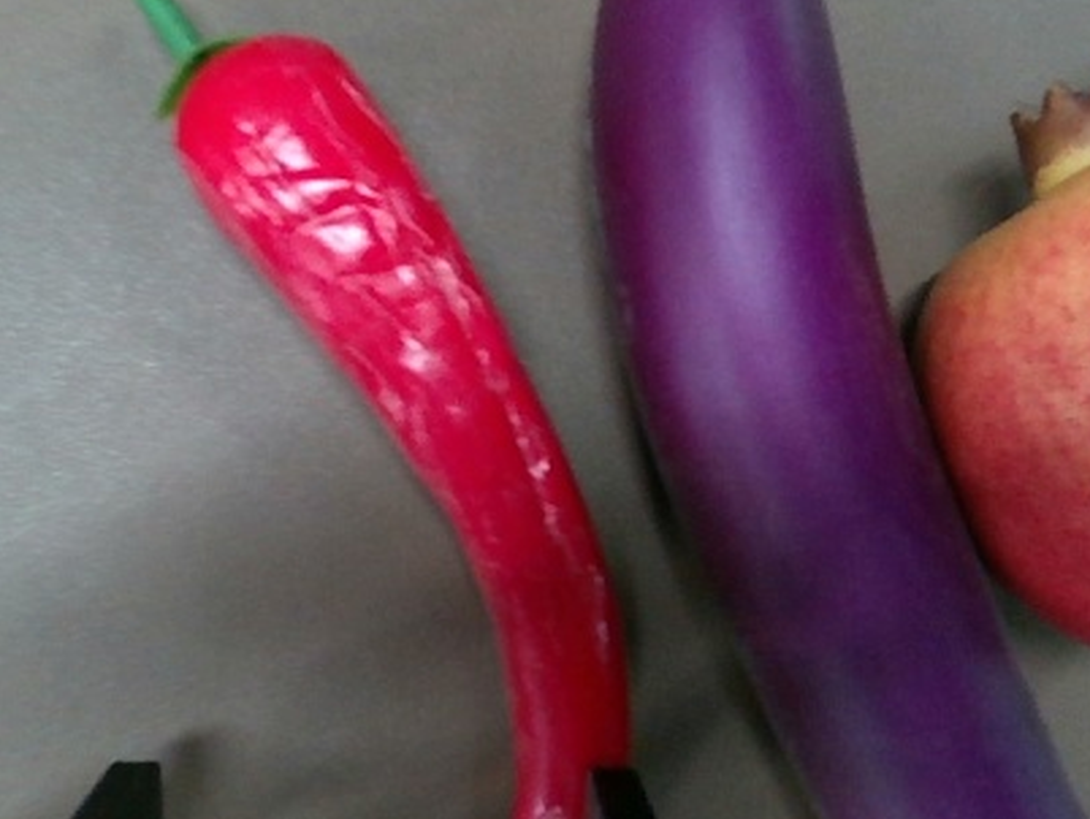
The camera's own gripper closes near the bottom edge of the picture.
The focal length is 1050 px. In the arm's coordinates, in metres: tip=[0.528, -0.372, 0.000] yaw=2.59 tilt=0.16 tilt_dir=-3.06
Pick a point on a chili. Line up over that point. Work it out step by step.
Chili: at (432, 435)
Going straight down, the gripper lands at: (371, 799)
Offset right in the picture ≈ 0.009 m
Offset up in the picture ≈ 0.060 m
Picture right, in the arm's axes = (cos(yaw), sin(yaw)) = (cos(2.59), sin(2.59)) = (-0.852, 0.524)
Picture up, in the arm's axes = (-sin(yaw), cos(yaw)) = (-0.524, -0.852)
Move = offset right × picture right + offset up × picture up = 0.009 × (-0.852, 0.524) + 0.060 × (-0.524, -0.852) = (-0.039, -0.046) m
Target = tip + move = (0.528, -0.372) + (-0.039, -0.046) = (0.489, -0.418) m
Distance to move = √((-0.039)² + (-0.046)²) = 0.060 m
Lined up to begin with (within 0.02 m)? 0.060 ≥ 0.02, so no
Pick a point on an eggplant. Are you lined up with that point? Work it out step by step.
Eggplant: at (812, 459)
Going straight down, the gripper lands at: (371, 799)
Offset right in the picture ≈ 0.064 m
Offset up in the picture ≈ 0.055 m
Picture right, in the arm's axes = (cos(yaw), sin(yaw)) = (cos(2.59), sin(2.59)) = (-0.852, 0.524)
Picture up, in the arm's axes = (-sin(yaw), cos(yaw)) = (-0.524, -0.852)
Move = offset right × picture right + offset up × picture up = 0.064 × (-0.852, 0.524) + 0.055 × (-0.524, -0.852) = (-0.083, -0.013) m
Target = tip + move = (0.528, -0.372) + (-0.083, -0.013) = (0.445, -0.385) m
Distance to move = √((-0.083)² + (-0.013)²) = 0.084 m
Lined up (within 0.02 m)? 0.084 ≥ 0.02, so no
